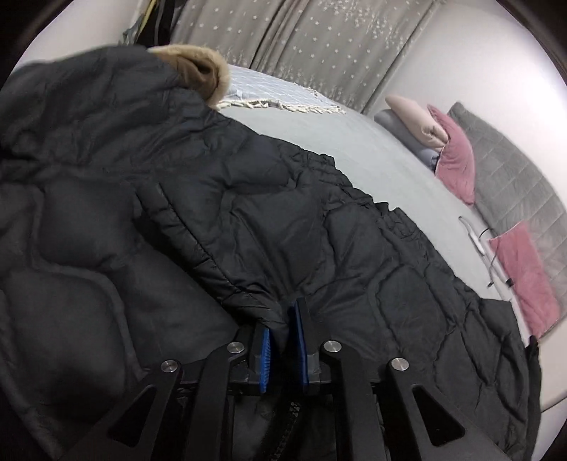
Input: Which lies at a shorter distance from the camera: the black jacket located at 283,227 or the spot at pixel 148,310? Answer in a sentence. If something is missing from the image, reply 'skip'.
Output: Of the black jacket located at 283,227 and the spot at pixel 148,310, the camera is closer to the spot at pixel 148,310.
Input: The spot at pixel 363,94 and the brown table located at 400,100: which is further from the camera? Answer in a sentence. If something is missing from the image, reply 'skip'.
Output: skip
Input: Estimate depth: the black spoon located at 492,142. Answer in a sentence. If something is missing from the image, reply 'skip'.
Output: skip
